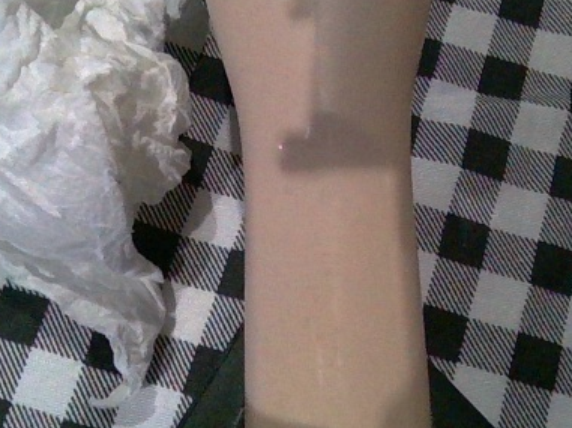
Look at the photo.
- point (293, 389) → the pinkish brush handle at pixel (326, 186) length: 2.6 centimetres
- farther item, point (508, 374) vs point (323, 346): point (508, 374)
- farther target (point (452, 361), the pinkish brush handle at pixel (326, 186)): point (452, 361)
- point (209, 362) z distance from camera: 11.6 centimetres
